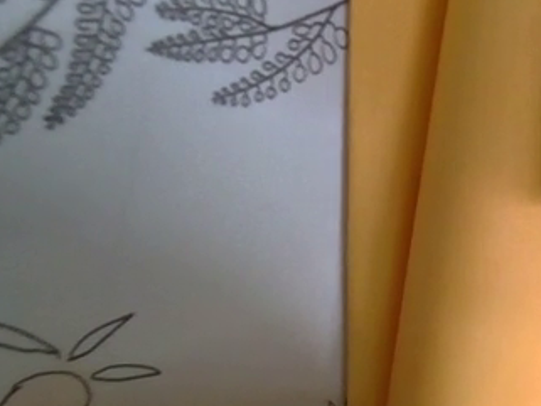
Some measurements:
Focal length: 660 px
**Question:** Can you tell how far point (x=96, y=312) is from the camera in inches?
**Answer:** 2.7 in

**Question:** Determine whether point (x=437, y=113) is located at a distance greater than 1.3 in from the camera.
**Answer:** Yes

**Question:** How far off is point (x=280, y=106) from whoever took this picture in inches?
**Answer:** 2.9 in

**Question:** What's the distance between point (x=280, y=106) and point (x=437, y=113) in inches?
**Answer:** 0.8 in

**Question:** Estimate how far from the lens point (x=407, y=108) is. Measure in inches.
**Answer:** 3.2 in

**Question:** How far apart are point (x=407, y=108) and point (x=277, y=61) in real space, point to point in inches?
**Answer:** 0.7 in

